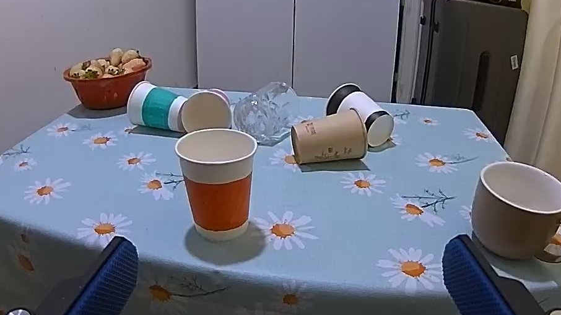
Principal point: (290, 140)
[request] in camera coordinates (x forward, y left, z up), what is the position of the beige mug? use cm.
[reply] (29.0, -21.1, -8.1)
